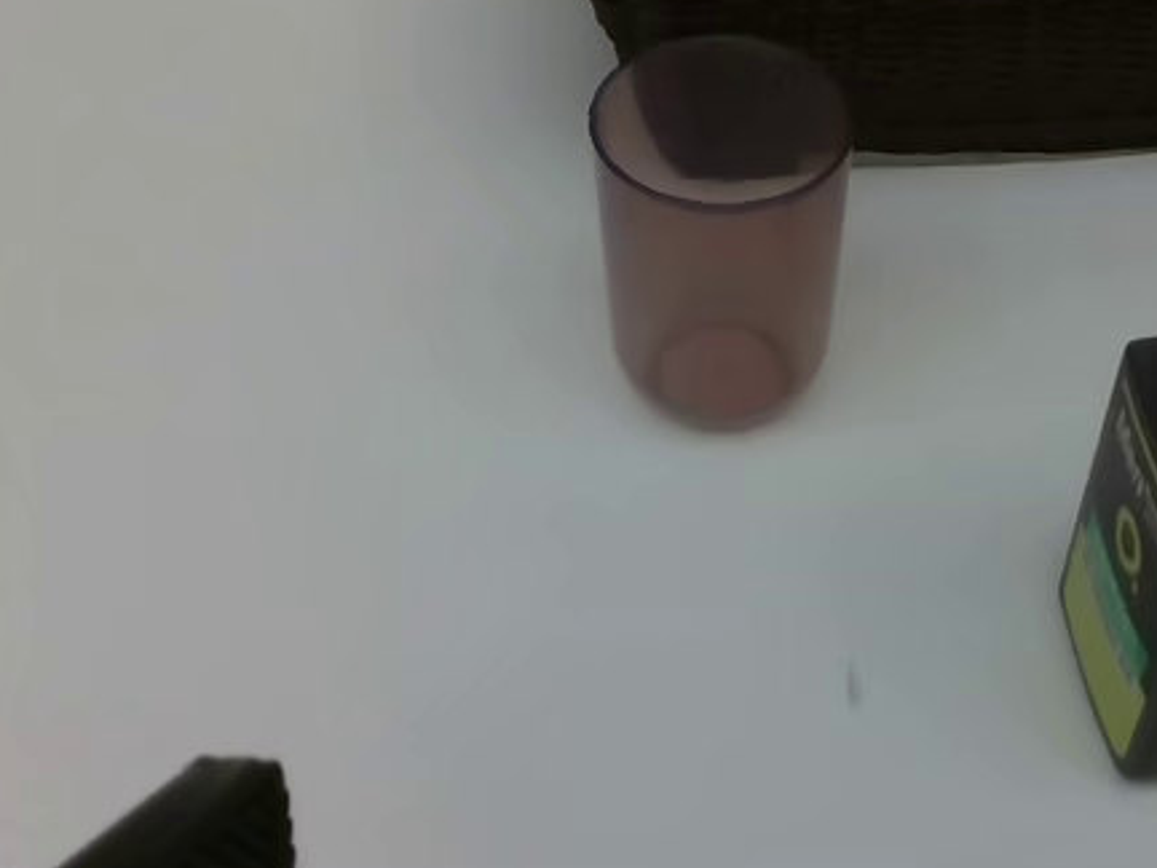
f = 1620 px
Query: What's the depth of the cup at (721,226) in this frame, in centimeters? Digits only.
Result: 40.3
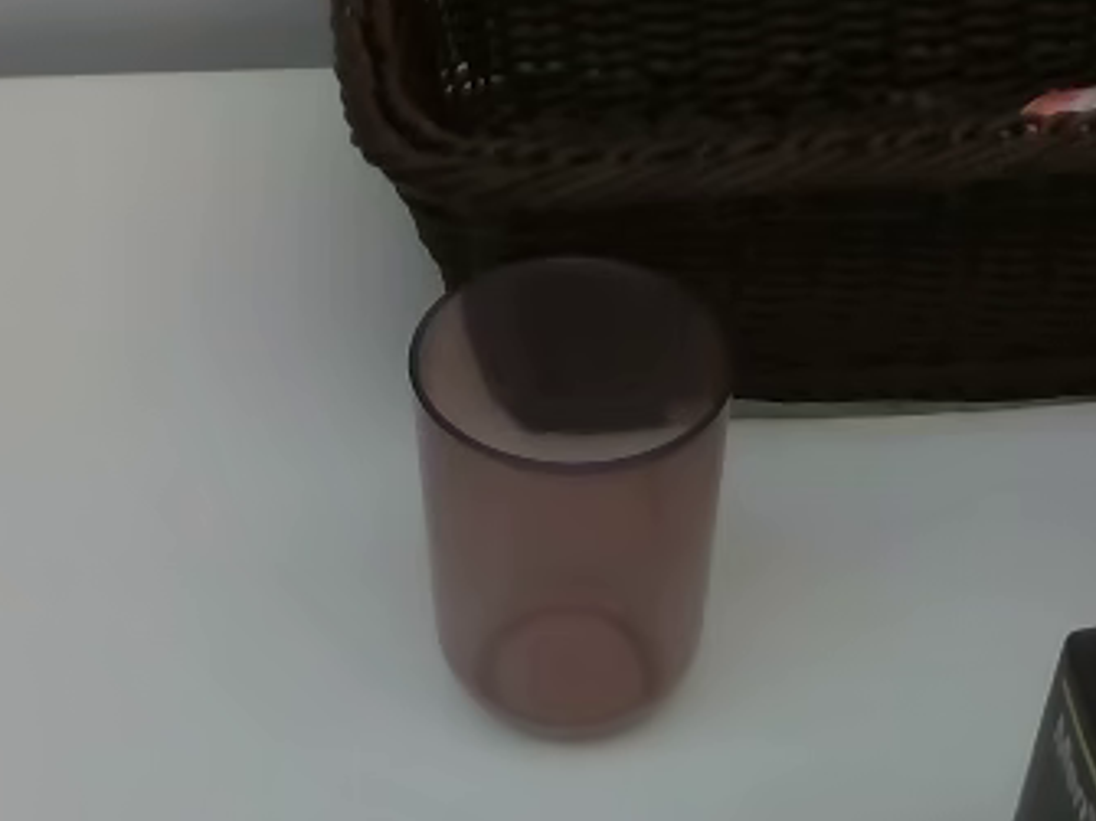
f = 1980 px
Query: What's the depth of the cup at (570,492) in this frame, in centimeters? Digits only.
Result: 40.2
